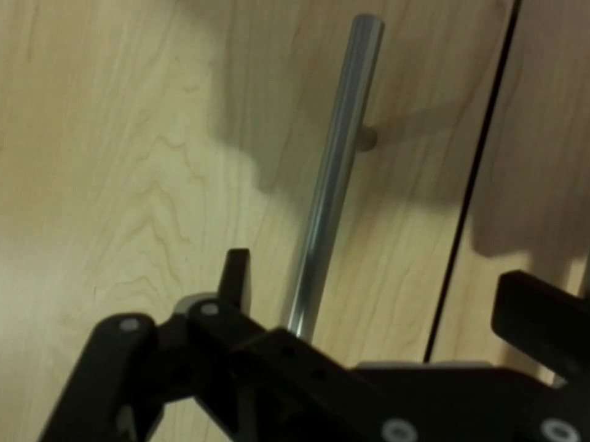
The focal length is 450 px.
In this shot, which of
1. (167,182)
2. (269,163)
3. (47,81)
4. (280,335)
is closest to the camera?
(280,335)

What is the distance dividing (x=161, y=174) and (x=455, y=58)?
14.9cm

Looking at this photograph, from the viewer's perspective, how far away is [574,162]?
157mm

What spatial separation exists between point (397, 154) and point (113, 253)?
16.3 centimetres

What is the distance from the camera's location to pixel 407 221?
180mm

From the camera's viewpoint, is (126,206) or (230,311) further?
(126,206)

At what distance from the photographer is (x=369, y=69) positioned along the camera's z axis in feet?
0.53

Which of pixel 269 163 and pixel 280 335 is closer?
pixel 280 335

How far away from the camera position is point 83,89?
0.853ft

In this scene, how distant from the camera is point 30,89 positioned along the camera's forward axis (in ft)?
0.92

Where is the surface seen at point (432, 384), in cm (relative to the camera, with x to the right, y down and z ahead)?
(2.8, 3.3, 9.2)

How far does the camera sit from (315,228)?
0.17m

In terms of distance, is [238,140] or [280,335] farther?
[238,140]

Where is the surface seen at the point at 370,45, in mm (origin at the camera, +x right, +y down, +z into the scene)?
(26, -62, 159)

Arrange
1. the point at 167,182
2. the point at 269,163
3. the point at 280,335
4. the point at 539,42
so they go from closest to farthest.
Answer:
1. the point at 280,335
2. the point at 539,42
3. the point at 269,163
4. the point at 167,182

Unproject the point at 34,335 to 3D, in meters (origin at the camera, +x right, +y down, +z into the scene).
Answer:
(-0.161, 0.071, 0.276)

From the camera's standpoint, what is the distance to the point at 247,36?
213 millimetres

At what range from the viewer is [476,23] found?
170mm

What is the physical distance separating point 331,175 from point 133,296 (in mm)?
140

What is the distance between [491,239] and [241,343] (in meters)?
0.11

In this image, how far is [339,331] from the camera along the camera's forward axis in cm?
19.2

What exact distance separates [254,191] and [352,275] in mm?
61

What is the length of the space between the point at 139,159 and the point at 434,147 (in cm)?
15.2
